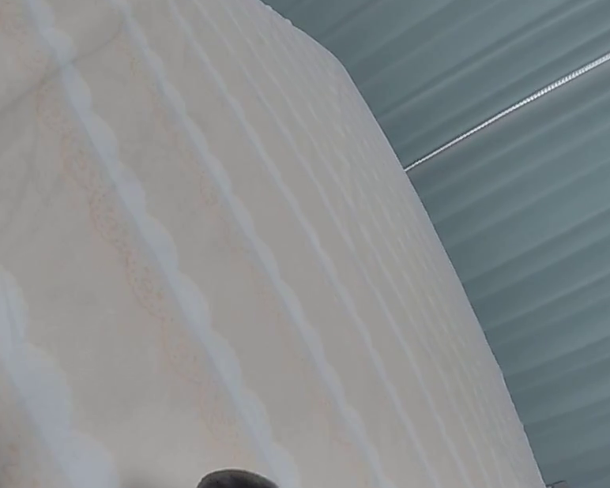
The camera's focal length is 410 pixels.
Operator: What depth does the camera see the spot at pixel [84, 129] at in cm? Tell me briefly.
Robot: Depth: 16.2cm.
Operator: Pick the nearer of the spot at pixel [175, 294] and the spot at pixel [558, 422]. Answer in a sentence.
Robot: The nearer one is the spot at pixel [175, 294].
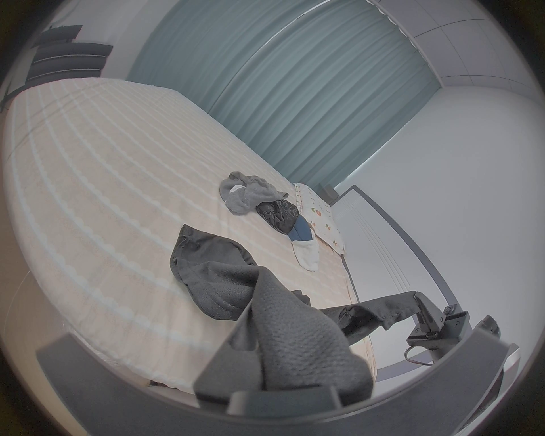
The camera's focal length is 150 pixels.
Operator: What depth does the camera see the spot at pixel [181, 131] at in cm? Tell me briefly.
Robot: Depth: 57.7cm.
Operator: Pick the nearer of the spot at pixel [328, 87] and the spot at pixel [366, 157]. Answer in a sentence.
Robot: The nearer one is the spot at pixel [328, 87].
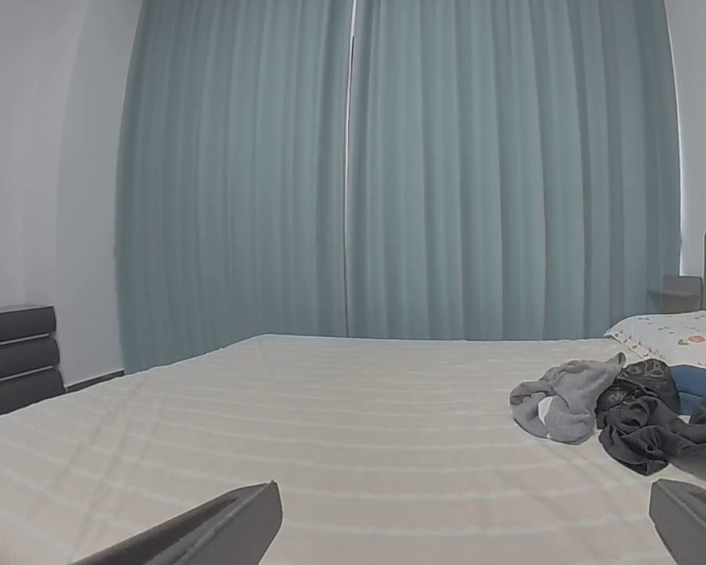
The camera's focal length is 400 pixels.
Operator: What depth does the camera see the spot at pixel [405, 402] at in cm? Tell me briefly.
Robot: Depth: 88.4cm.
Operator: Pick the nearer of the spot at pixel [521, 36] and the spot at pixel [124, 372]. Answer in a sentence.
Robot: The nearer one is the spot at pixel [521, 36].
